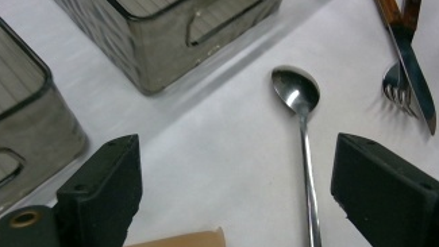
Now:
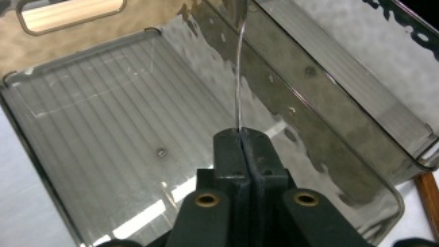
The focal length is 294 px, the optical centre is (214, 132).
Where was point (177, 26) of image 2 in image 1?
out of view
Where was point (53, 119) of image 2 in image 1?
out of view
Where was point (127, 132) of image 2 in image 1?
out of view
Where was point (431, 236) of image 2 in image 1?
[375, 9]
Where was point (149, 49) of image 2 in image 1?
out of view
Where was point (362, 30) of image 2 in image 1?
out of view
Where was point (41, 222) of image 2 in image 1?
[29, 6]
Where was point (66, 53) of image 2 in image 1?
out of view
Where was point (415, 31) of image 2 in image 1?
out of view
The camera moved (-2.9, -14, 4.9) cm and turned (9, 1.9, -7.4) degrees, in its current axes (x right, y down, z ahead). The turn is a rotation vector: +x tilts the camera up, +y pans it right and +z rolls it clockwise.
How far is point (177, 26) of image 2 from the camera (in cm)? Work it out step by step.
Match in image 1: out of view, so can't triangulate
Depth by eye ≈ 27.6 cm
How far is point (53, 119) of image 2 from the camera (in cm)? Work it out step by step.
Match in image 1: out of view, so can't triangulate
Depth by eye ≈ 22.7 cm
